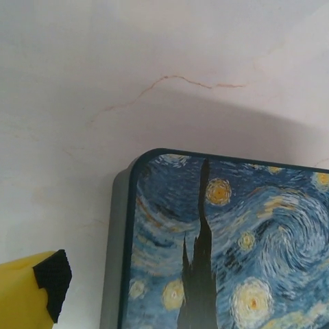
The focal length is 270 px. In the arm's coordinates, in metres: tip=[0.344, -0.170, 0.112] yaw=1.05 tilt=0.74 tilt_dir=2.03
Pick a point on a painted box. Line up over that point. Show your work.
Painted box: pixel (264, 247)
Spot straight below the gripper: (177, 254)
Error right in the picture ≈ 0.045 m
Error up in the picture ≈ -0.001 m
Picture right, in the arm's axes = (cos(yaw), sin(yaw)) = (cos(1.05), sin(1.05)) = (0.498, 0.867)
Picture up, in the arm's axes = (-sin(yaw), cos(yaw)) = (-0.867, 0.498)
Move = error right × picture right + error up × picture up = 0.045 × (0.498, 0.867) + (-0.001) × (-0.867, 0.498) = (0.023, 0.039) m
Goal = tip + move = (0.344, -0.170) + (0.023, 0.039) = (0.367, -0.131) m
Length of the move = √(0.023² + 0.039²) = 0.045 m
Lined up to begin with (within 0.02 m)? 0.045 ≥ 0.02, so no
